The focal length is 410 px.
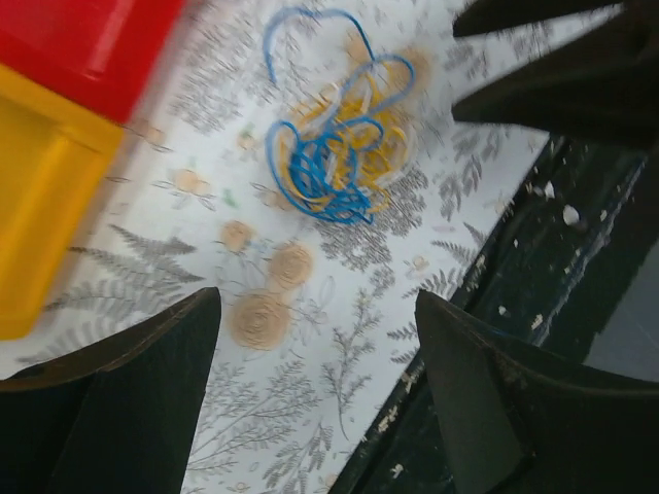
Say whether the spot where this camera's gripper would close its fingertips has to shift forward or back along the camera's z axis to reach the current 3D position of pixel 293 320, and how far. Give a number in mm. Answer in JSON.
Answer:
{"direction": "forward", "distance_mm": 119}

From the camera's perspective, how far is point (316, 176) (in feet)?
0.688

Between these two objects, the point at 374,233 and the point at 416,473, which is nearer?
the point at 374,233

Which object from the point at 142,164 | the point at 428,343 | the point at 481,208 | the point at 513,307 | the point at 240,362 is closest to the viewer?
the point at 428,343

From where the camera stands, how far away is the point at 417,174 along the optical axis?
0.891 ft

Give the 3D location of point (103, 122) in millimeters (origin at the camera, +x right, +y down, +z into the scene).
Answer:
(-103, -60, 188)

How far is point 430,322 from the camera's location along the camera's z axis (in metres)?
0.129

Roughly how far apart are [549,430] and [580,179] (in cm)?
30.6

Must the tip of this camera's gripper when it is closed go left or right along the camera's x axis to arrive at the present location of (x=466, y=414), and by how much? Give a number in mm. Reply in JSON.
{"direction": "right", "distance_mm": 37}

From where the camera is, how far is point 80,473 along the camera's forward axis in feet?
0.222

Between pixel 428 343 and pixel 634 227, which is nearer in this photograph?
pixel 428 343

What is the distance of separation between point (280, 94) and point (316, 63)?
1.15 inches

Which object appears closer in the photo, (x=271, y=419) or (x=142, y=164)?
(x=142, y=164)

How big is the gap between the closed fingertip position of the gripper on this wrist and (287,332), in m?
0.127

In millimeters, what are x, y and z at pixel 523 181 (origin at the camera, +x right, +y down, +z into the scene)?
(148, -51, 293)

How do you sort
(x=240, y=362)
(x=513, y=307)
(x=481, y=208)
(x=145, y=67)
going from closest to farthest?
(x=145, y=67) < (x=240, y=362) < (x=481, y=208) < (x=513, y=307)

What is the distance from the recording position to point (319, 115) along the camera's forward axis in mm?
250

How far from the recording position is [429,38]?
0.846 feet

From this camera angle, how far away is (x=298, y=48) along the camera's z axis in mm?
240

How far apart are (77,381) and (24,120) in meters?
0.209

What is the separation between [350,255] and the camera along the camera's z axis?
0.270 m

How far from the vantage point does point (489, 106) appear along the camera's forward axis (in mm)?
168

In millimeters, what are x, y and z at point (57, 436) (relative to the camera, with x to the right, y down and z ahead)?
(-39, 27, 58)

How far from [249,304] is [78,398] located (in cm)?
19.7

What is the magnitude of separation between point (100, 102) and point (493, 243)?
0.875ft

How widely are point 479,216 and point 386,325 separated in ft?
0.336

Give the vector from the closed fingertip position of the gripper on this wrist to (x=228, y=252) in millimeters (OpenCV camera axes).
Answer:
(-57, -17, 101)
